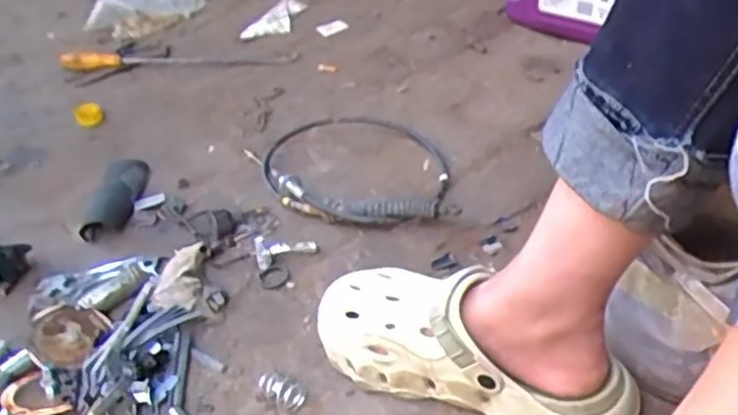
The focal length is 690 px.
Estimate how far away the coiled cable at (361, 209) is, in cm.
81.9
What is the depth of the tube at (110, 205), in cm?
81.1
